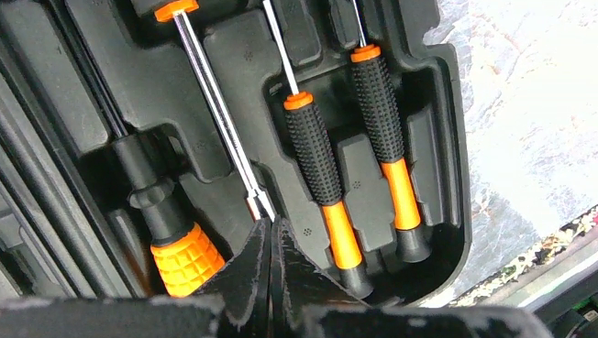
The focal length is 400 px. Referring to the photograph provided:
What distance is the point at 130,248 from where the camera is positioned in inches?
5.83

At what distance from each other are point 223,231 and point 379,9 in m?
0.102

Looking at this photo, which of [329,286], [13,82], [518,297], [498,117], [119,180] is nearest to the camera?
[329,286]

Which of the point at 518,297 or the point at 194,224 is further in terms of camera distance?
the point at 518,297

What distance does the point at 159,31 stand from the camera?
136mm

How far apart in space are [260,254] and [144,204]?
0.060 m

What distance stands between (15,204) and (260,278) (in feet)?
0.322

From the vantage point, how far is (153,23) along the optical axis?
0.444 feet

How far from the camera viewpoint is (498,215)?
0.705 ft

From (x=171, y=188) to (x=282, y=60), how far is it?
63 millimetres

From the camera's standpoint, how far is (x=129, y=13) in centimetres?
13.1

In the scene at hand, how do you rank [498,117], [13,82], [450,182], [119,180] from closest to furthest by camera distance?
[13,82] → [119,180] → [450,182] → [498,117]

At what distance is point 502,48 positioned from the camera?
7.23 inches

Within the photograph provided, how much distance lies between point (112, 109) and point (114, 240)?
0.048m

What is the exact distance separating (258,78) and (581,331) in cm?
23.2

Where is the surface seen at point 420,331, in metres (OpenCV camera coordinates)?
(0.010, 0.013, 0.032)

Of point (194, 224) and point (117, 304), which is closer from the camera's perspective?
point (117, 304)

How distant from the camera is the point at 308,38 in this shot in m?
0.141

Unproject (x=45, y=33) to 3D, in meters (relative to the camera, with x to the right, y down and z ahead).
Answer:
(-0.079, -0.043, 0.120)

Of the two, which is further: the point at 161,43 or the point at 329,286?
the point at 161,43

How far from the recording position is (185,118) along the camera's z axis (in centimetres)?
14.0

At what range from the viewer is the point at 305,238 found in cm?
16.7

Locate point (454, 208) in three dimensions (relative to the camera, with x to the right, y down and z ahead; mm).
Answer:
(67, 17, 175)
